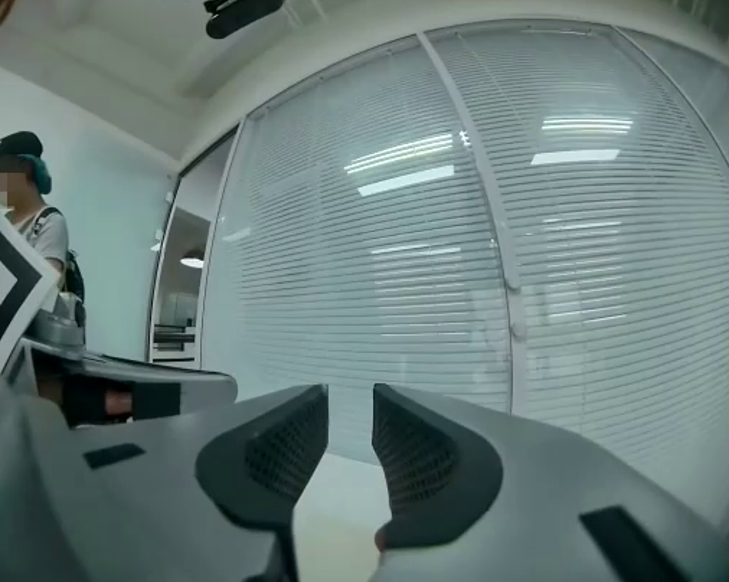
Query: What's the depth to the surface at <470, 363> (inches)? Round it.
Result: 17 inches
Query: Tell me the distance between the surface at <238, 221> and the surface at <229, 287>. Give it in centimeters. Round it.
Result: 30 centimeters
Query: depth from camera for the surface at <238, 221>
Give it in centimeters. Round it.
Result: 83 centimeters
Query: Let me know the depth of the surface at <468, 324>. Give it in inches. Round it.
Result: 17 inches
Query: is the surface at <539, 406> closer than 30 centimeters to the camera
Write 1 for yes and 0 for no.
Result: 0
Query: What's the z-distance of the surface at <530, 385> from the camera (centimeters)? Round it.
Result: 37 centimeters
